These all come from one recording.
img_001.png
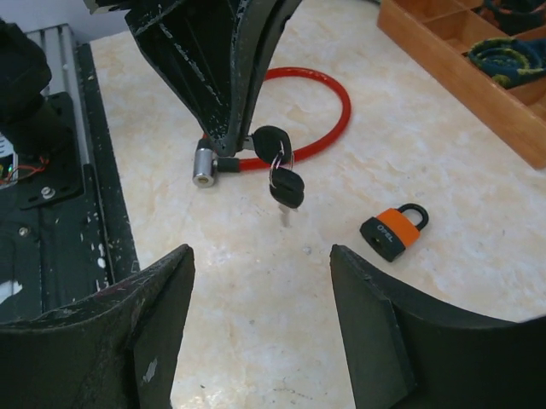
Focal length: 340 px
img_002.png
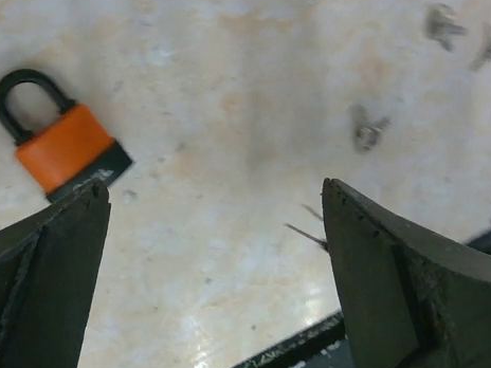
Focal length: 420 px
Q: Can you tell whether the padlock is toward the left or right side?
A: Left
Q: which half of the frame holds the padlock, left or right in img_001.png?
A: Right
